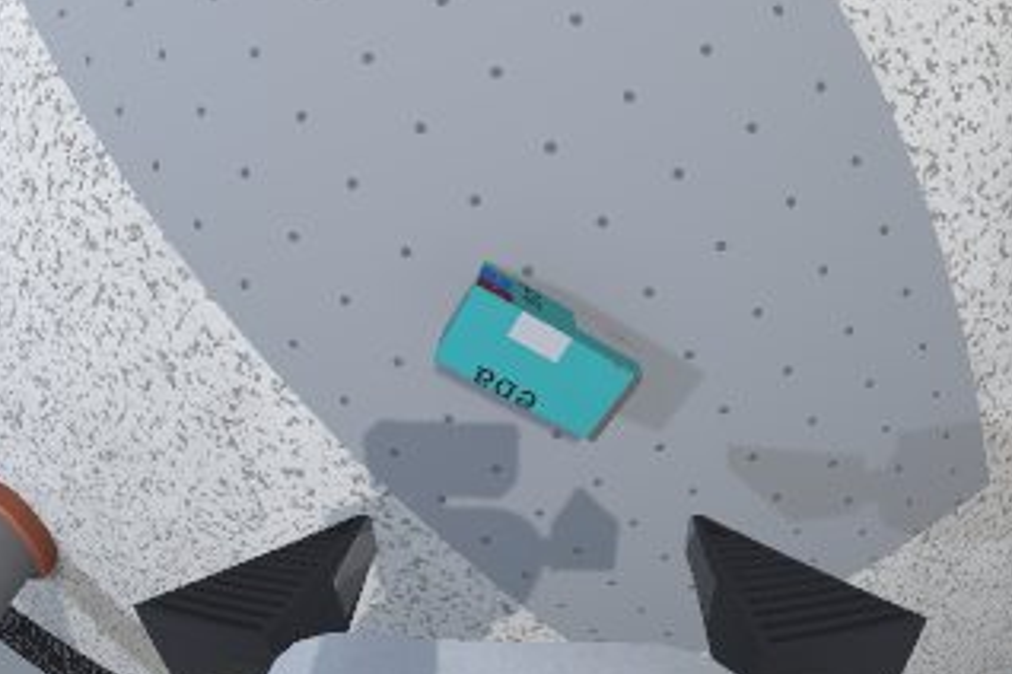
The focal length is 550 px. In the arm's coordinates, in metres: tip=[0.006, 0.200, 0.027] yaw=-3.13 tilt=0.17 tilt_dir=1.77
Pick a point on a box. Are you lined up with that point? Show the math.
Box: pixel (539, 354)
Going straight down, the gripper lands at: (533, 374)
Error right in the picture ≈ 0.002 m
Error up in the picture ≈ 0.008 m
Picture right, in the arm's axes = (cos(yaw), sin(yaw)) = (cos(-3.13), sin(-3.13)) = (-1.000, -0.012)
Picture up, in the arm's axes = (-sin(yaw), cos(yaw)) = (0.012, -1.000)
Move = error right × picture right + error up × picture up = 0.002 × (-1.000, -0.012) + 0.008 × (0.012, -1.000) = (-0.002, -0.008) m
New position = tip + move = (0.006, 0.200) + (-0.002, -0.008) = (0.004, 0.192) m
Length of the move = √((-0.002)² + (-0.008)²) = 0.008 m
Lined up (within 0.02 m)? 0.008 < 0.02, so yes
